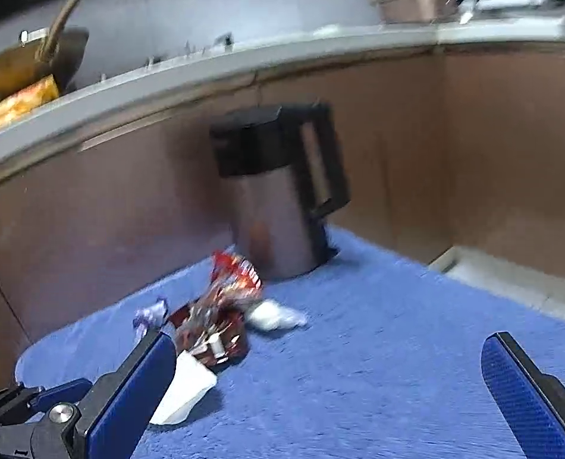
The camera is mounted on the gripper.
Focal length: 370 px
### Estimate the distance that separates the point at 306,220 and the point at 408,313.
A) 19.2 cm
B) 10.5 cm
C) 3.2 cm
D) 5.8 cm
A) 19.2 cm

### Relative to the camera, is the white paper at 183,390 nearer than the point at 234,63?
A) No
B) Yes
B) Yes

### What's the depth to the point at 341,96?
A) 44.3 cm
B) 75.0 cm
B) 75.0 cm

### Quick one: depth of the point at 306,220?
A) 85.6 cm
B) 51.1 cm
B) 51.1 cm

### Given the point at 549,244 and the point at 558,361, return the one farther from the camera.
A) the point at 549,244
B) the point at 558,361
A) the point at 549,244

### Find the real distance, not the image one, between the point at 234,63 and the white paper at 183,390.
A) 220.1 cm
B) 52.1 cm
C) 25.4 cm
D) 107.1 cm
B) 52.1 cm

